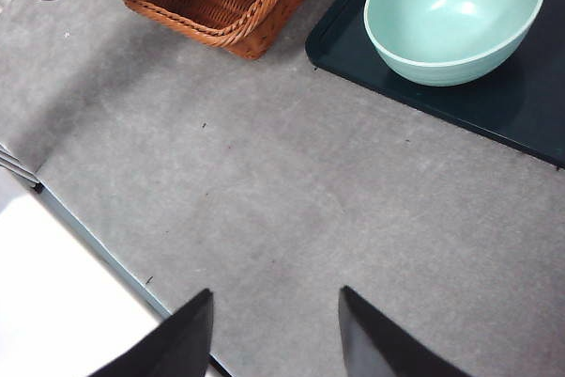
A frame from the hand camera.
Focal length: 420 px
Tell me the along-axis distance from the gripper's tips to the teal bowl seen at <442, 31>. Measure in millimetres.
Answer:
280
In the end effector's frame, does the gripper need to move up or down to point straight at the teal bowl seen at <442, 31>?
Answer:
up
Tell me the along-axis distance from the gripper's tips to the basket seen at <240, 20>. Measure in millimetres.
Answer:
295
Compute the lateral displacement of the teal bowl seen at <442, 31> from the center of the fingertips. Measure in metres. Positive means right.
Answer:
0.141
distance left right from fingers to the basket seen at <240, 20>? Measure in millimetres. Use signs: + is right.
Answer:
-29
